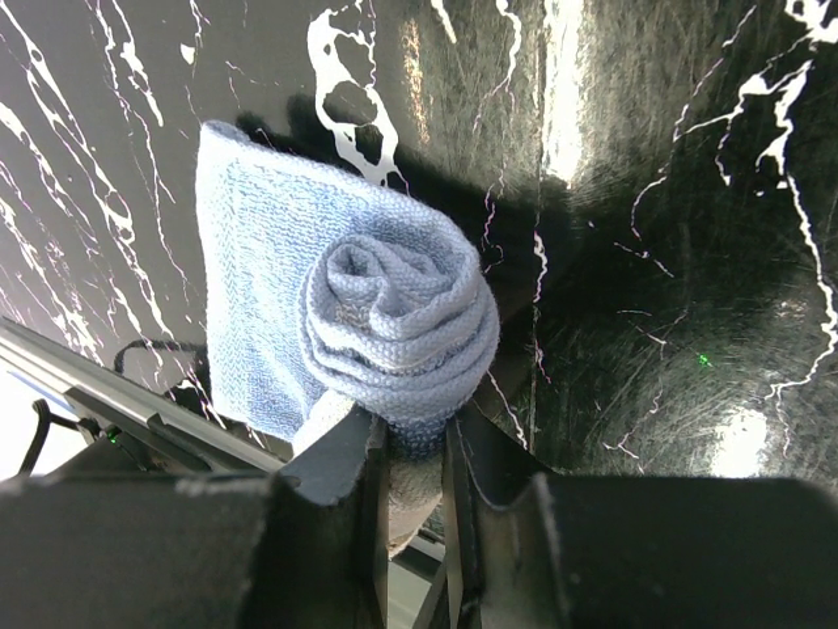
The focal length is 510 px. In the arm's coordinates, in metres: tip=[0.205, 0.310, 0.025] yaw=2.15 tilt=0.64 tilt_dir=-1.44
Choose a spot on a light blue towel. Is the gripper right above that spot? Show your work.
Light blue towel: at (347, 288)
Where the gripper would land: (449, 355)
Error right in the picture ≈ -0.004 m
Error up in the picture ≈ 0.042 m
Picture right, in the arm's axes = (cos(yaw), sin(yaw)) = (cos(2.15), sin(2.15)) = (-0.547, 0.837)
Picture up, in the arm's axes = (-sin(yaw), cos(yaw)) = (-0.837, -0.547)
Move = error right × picture right + error up × picture up = -0.004 × (-0.547, 0.837) + 0.042 × (-0.837, -0.547) = (-0.033, -0.026) m
Goal = tip + move = (0.205, 0.310) + (-0.033, -0.026) = (0.172, 0.284) m
Length of the move = √((-0.033)² + (-0.026)²) = 0.042 m
Lined up (within 0.02 m)? 0.042 ≥ 0.02, so no
